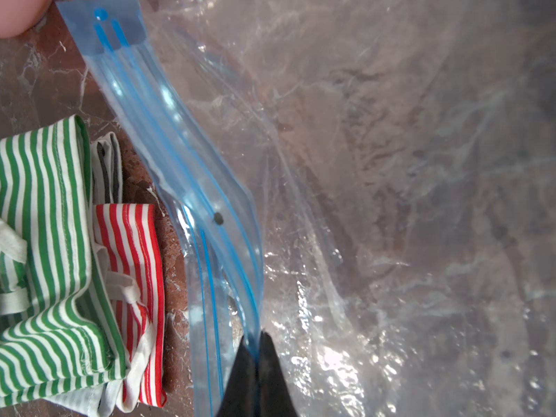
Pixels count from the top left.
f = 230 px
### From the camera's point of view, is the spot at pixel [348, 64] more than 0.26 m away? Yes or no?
No.

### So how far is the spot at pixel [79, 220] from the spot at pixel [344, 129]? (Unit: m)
Around 0.182 m.

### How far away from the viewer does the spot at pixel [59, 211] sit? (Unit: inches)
Around 5.8 in.

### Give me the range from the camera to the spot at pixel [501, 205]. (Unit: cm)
Around 12.1 cm.

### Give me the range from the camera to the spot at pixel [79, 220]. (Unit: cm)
Around 14.9 cm.

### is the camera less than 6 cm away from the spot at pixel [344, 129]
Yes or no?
No.

